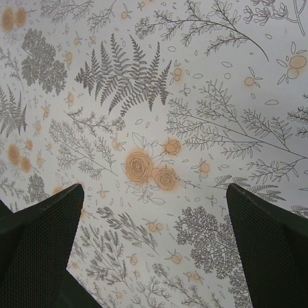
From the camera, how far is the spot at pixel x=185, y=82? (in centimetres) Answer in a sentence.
The spot at pixel x=185, y=82 sits 27.5 cm from the camera.

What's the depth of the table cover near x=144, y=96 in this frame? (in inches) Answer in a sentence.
The table cover near x=144, y=96 has a depth from the camera of 12.0 in.

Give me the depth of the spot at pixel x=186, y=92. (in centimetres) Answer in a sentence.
The spot at pixel x=186, y=92 appears at a camera distance of 27.6 cm.

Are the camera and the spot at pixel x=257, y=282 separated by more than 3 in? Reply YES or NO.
YES.

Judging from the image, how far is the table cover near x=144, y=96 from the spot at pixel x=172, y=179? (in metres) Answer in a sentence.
The real-world distance between the table cover near x=144, y=96 and the spot at pixel x=172, y=179 is approximately 0.106 m.

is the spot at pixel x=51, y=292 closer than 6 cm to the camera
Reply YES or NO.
NO.

